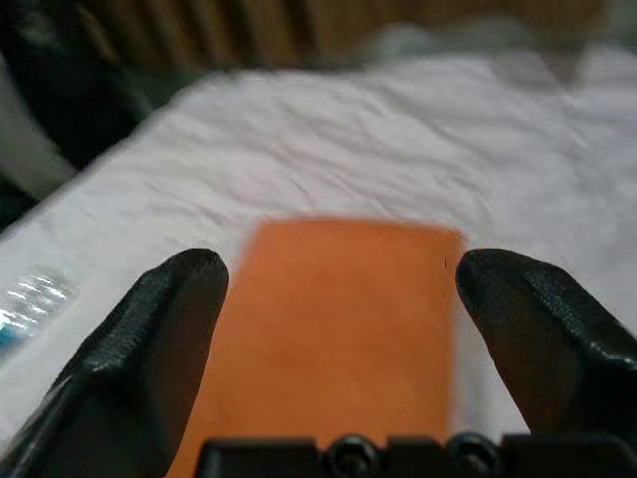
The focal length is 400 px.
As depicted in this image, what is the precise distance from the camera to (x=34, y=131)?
834mm

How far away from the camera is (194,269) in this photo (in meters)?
0.084

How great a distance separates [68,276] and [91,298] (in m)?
0.076

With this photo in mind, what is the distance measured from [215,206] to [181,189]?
103mm

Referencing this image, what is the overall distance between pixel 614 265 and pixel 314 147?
44.4cm

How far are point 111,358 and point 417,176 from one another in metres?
0.534

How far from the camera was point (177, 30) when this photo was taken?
88.6cm

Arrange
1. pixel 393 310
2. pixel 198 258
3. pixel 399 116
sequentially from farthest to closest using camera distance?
pixel 399 116
pixel 393 310
pixel 198 258

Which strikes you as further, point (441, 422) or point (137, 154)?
point (137, 154)

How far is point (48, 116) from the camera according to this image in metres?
0.865

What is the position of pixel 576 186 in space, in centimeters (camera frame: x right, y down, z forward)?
(30.3, -5.8, 47.2)

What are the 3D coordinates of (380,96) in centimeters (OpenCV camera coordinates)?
(11.5, -25.9, 74.6)

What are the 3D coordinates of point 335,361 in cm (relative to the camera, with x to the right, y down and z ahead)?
(1.2, 8.5, 27.4)

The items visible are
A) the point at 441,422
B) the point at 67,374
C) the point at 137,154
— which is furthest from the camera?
the point at 137,154

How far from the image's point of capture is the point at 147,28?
0.959 m

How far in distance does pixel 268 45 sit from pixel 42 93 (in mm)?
494

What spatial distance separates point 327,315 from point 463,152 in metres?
0.378

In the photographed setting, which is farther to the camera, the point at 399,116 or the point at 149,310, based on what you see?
the point at 399,116

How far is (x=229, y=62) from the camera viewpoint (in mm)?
903

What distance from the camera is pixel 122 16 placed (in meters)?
0.954

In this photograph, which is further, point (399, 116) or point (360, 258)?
point (399, 116)

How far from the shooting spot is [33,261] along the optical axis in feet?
2.004

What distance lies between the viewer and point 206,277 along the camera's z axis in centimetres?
9.0
